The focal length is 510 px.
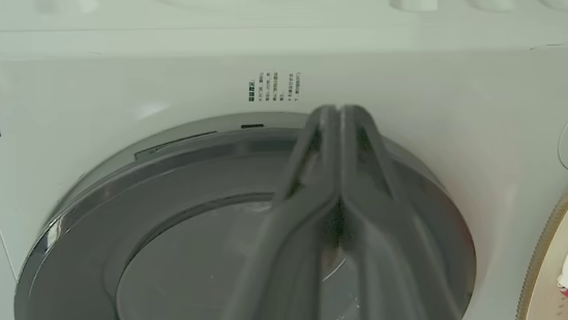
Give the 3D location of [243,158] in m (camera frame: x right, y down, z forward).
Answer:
(-0.025, -0.001, 0.318)

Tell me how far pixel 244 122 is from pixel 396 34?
115 mm

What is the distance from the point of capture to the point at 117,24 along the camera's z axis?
1.041ft

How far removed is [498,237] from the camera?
451 mm

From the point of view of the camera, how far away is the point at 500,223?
0.438 meters

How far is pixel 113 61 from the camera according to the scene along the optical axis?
295mm

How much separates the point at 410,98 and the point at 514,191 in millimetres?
143

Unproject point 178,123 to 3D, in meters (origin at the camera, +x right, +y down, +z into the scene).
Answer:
(-0.066, -0.023, 0.325)

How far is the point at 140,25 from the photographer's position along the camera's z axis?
316 mm

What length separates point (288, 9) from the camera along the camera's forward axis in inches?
13.73

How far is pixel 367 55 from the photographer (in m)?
0.315

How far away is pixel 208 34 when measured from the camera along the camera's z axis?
31.3 centimetres

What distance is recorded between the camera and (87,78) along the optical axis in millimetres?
300

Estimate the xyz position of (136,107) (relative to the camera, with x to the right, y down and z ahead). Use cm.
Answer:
(-9.0, -3.2, 31.4)
